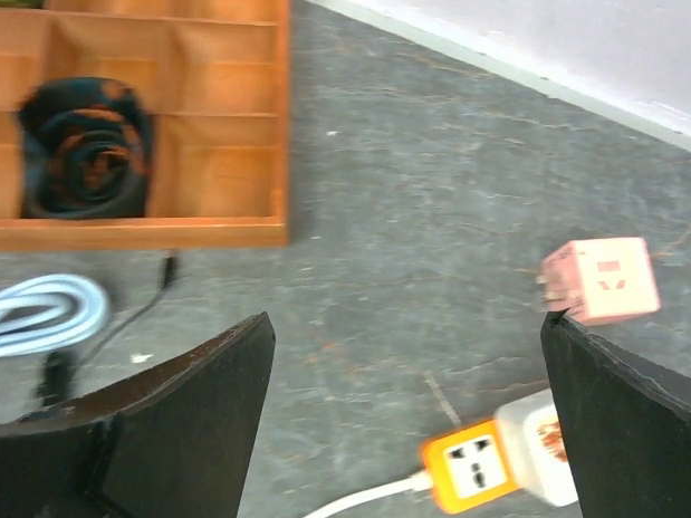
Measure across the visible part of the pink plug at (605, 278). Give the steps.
Physical span ≈ 8.1 cm
Edge pixels: (545, 292), (651, 268)
Span in pixels = √((651 − 545)² + (292 − 268)²) = 109 px
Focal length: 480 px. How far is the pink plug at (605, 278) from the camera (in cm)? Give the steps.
Distance = focal length × physical span / span in pixels = 480 × 8.1 / 109 = 35.7 cm
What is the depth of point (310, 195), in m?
0.400
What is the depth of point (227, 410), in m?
0.110
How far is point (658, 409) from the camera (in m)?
0.079
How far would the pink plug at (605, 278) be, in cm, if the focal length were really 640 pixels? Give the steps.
Distance = focal length × physical span / span in pixels = 640 × 8.1 / 109 = 47.6 cm
